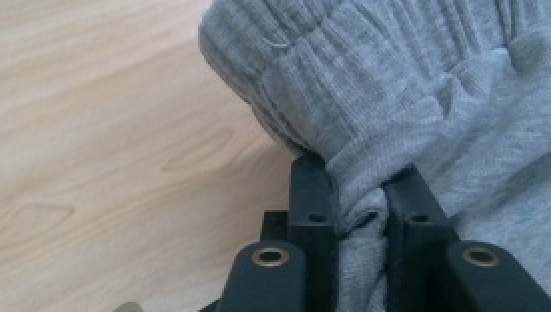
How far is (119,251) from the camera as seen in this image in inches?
6.66

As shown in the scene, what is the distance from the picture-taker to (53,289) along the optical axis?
0.526ft

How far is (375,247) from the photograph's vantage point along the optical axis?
87mm

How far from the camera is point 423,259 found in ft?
0.242

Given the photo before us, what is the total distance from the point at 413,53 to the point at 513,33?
0.101 feet

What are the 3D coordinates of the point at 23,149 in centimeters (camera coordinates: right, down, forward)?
(-10.8, -0.3, 19.3)

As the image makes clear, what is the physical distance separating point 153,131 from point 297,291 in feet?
0.506

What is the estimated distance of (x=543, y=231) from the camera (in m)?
0.114

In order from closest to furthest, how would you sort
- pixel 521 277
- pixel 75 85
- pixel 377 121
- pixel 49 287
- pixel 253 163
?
pixel 521 277 → pixel 377 121 → pixel 49 287 → pixel 253 163 → pixel 75 85

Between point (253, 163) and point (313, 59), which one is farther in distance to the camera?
point (253, 163)

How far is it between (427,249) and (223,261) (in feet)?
0.356

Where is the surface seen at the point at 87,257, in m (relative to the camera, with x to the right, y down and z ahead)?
(-0.071, 0.038, 0.167)

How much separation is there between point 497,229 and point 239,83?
7.5cm

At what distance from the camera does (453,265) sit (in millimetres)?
66

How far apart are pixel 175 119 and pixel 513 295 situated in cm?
17.2

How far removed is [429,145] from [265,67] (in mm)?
40

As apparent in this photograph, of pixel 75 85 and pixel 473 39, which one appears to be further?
pixel 75 85

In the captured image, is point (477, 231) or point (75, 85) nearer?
point (477, 231)

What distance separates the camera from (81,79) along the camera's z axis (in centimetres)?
21.8

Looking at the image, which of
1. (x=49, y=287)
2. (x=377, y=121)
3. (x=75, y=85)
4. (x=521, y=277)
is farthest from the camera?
(x=75, y=85)

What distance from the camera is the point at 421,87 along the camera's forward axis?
96 millimetres

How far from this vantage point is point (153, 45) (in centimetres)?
23.4

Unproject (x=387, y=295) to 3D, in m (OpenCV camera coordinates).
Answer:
(0.022, 0.027, 0.083)
